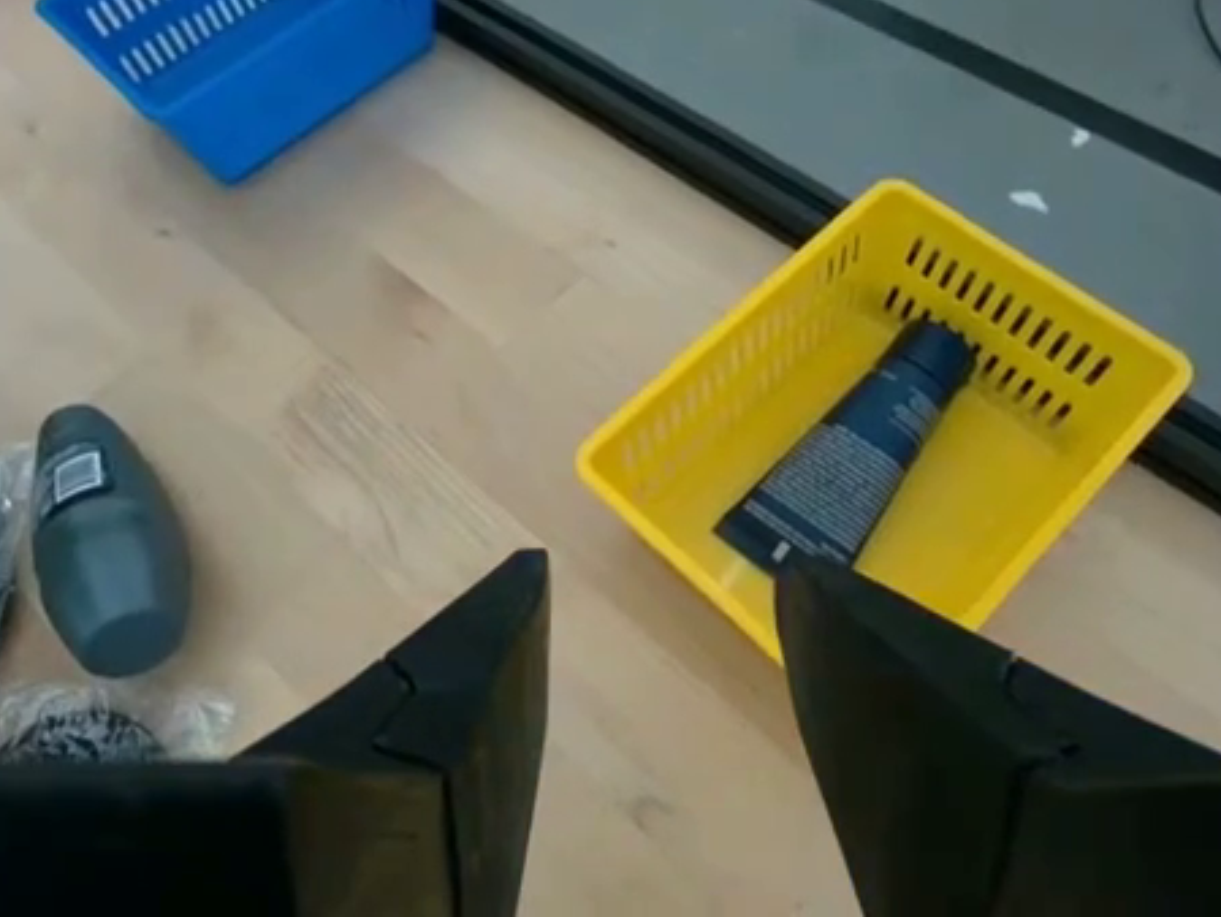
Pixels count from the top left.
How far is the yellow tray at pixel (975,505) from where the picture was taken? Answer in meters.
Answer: From the viewpoint of this photo, the yellow tray at pixel (975,505) is 0.297 m away.
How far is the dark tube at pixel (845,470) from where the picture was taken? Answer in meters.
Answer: From the viewpoint of this photo, the dark tube at pixel (845,470) is 0.293 m away.
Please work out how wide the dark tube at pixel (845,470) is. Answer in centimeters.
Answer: The span of the dark tube at pixel (845,470) from edge to edge is 3.4 cm.
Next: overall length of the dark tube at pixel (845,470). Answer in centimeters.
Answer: Taking its longest dimension, the dark tube at pixel (845,470) measures about 10.3 cm.
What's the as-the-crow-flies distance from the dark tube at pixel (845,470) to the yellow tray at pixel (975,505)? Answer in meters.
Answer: Measured point to point, the dark tube at pixel (845,470) and the yellow tray at pixel (975,505) are 0.047 m apart.
